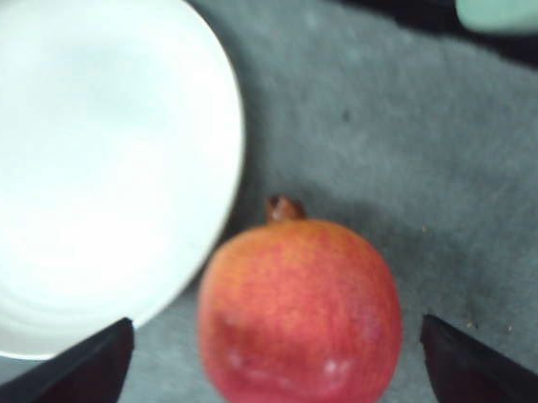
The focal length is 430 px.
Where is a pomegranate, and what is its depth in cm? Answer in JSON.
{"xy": [300, 316], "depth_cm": 13.2}
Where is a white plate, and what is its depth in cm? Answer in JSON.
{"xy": [105, 135], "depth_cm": 23.7}
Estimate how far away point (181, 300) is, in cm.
21.7
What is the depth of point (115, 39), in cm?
23.9
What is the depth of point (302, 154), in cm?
21.4
